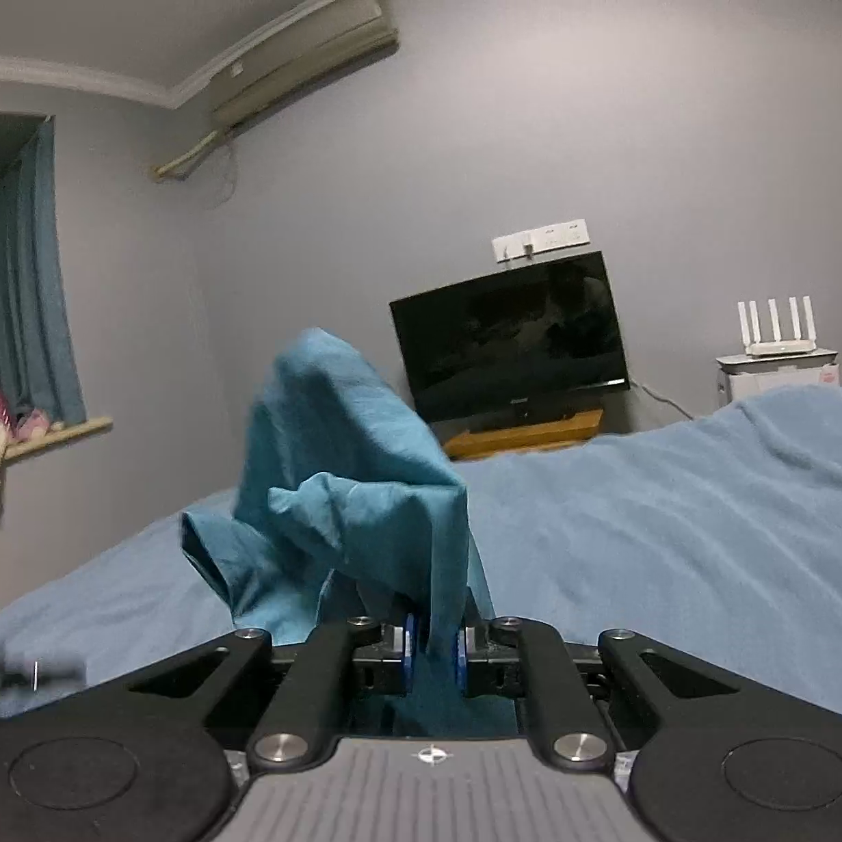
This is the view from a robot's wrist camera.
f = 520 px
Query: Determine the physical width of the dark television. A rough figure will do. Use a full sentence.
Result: The dark television has a width of 0.5 m.
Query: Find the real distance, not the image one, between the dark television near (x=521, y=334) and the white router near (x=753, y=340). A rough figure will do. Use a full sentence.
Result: As the crow flies, the dark television near (x=521, y=334) to the white router near (x=753, y=340) is 0.9 m.
